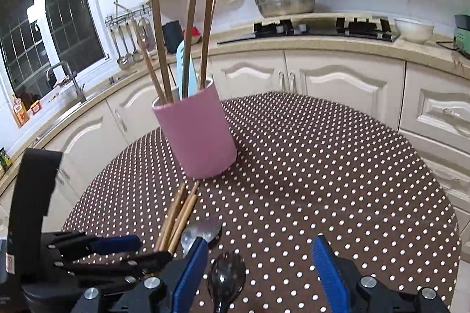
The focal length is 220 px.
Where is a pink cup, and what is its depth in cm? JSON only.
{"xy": [197, 132], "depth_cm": 23.5}
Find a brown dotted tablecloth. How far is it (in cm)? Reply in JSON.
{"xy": [329, 178], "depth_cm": 24.1}
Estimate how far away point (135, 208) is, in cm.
26.7
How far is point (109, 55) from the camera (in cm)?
120.6
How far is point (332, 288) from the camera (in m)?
0.085
